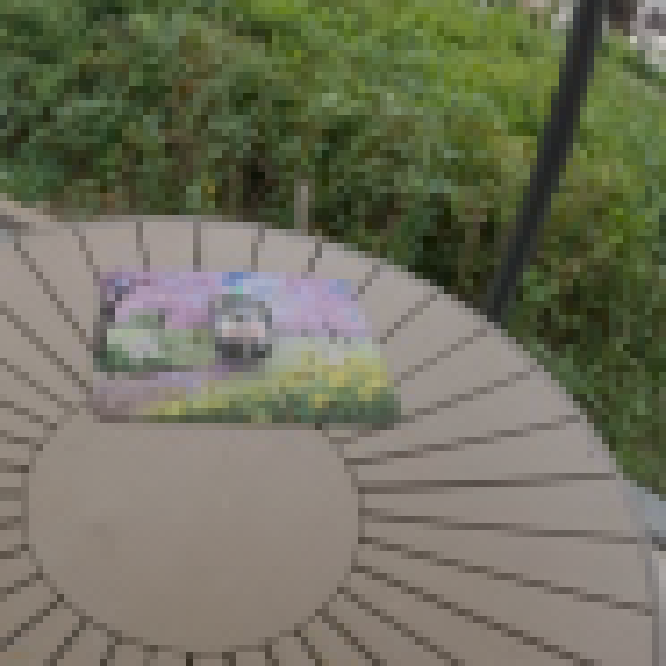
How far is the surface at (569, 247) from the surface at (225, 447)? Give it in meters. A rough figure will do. Roughly 1.53 meters.
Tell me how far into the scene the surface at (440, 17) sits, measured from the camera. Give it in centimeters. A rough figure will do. 236 centimeters, roughly.
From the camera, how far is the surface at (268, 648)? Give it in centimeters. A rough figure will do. I'd estimate 36 centimeters.
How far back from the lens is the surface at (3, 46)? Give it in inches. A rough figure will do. The camera is 84 inches from the surface at (3, 46).
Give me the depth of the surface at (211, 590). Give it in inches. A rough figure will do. The surface at (211, 590) sits about 15 inches away.
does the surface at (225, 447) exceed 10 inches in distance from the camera Yes.
